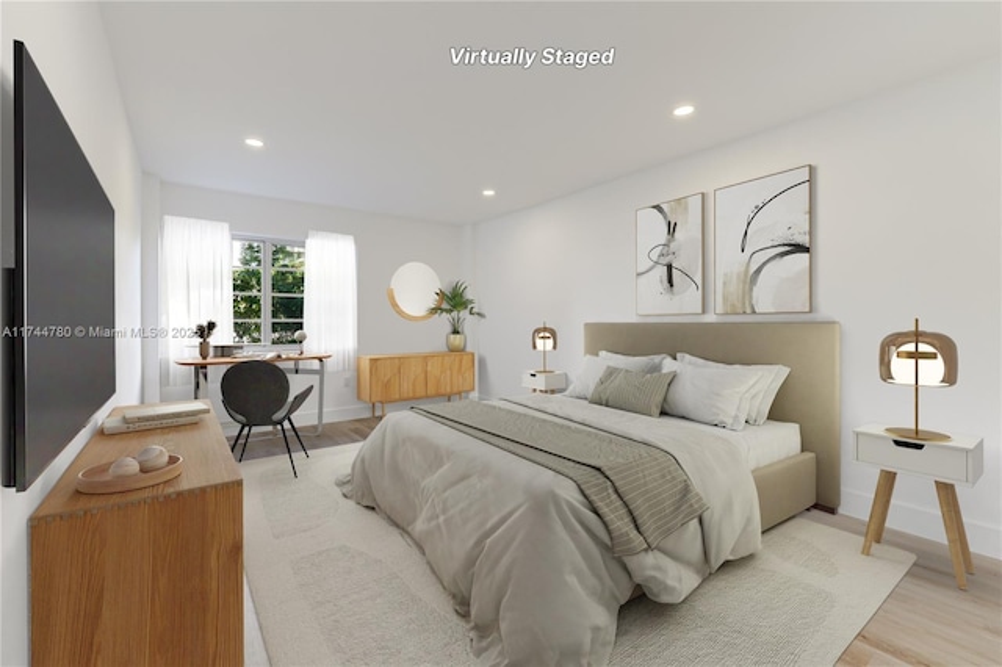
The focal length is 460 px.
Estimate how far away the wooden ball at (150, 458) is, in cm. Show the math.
Endpoints: (138, 465), (170, 454)
Physical span ≈ 10.1 cm
Span in pixels = √((170 - 138)² + (465 - 454)²) = 34 px
Depth = focal length × physical span / span in pixels = 460 × 10.1 / 34 = 136.6 cm
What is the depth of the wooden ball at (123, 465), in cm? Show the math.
Endpoints: (107, 470), (140, 467)
Physical span ≈ 9.2 cm
Span in pixels = √((140 - 107)² + (470 - 467)²) = 33 px
Depth = focal length × physical span / span in pixels = 460 × 9.2 / 33 = 128.2 cm
